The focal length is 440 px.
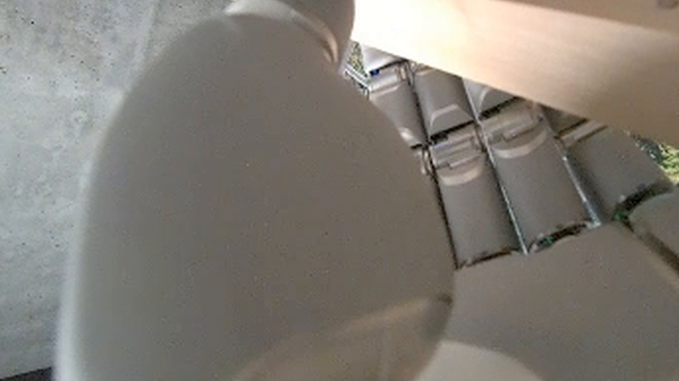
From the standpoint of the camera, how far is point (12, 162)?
42.21 inches

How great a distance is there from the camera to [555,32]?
0.275 ft

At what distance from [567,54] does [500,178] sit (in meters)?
0.032

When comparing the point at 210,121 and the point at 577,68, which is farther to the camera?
the point at 577,68

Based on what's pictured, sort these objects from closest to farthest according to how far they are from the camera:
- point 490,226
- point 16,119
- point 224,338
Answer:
1. point 224,338
2. point 490,226
3. point 16,119

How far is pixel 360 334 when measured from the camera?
5.0cm

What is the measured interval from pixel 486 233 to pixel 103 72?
1123 mm

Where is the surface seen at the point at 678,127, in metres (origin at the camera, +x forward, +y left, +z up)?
(0.077, -0.068, 0.011)

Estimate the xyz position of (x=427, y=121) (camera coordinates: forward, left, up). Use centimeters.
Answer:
(12.3, -2.6, 1.8)

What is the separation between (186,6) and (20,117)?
39.1 cm

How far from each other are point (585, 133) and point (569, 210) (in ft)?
0.065

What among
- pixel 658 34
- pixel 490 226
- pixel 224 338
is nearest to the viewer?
pixel 224 338

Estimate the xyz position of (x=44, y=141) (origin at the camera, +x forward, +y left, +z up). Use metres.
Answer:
(1.073, 0.628, 0.106)

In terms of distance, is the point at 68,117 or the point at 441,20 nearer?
the point at 441,20

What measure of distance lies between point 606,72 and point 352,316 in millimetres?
71

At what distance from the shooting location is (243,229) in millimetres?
53

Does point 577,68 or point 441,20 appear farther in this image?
point 441,20

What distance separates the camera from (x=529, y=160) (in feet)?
0.325

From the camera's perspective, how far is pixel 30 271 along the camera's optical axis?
123.7 cm

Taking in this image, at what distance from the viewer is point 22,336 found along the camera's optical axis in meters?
1.331

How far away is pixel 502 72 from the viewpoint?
103 millimetres

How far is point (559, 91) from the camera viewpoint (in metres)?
0.093

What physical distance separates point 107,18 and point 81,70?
0.118 meters
